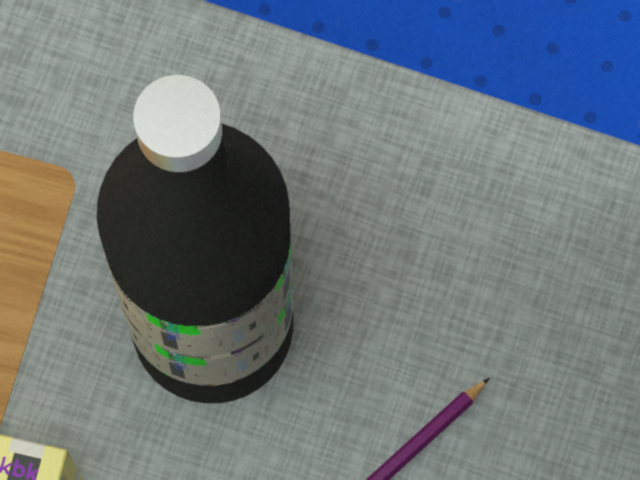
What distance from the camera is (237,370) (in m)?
1.03

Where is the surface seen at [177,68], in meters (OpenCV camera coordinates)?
(-0.069, -0.083, 1.131)

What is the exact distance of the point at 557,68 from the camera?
1947 mm

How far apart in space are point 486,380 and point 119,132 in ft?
0.70

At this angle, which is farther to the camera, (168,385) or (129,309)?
(168,385)

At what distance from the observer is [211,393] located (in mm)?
1064

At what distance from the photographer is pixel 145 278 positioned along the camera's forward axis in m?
0.90

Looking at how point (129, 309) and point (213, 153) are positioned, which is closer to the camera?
point (213, 153)

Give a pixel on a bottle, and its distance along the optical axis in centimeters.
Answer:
(199, 246), 87.9 centimeters

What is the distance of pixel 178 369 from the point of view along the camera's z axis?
1025 mm

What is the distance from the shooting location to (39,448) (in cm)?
100.7

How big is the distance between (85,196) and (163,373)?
4.34 inches

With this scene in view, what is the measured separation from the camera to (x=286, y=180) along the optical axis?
3.660ft

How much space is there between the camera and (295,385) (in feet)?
3.57

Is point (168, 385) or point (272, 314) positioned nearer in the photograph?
point (272, 314)

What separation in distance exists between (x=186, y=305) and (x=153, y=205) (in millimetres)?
57

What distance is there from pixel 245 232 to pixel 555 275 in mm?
257

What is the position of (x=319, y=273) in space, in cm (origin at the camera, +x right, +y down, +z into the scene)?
(0.0, 1.6, 110.3)
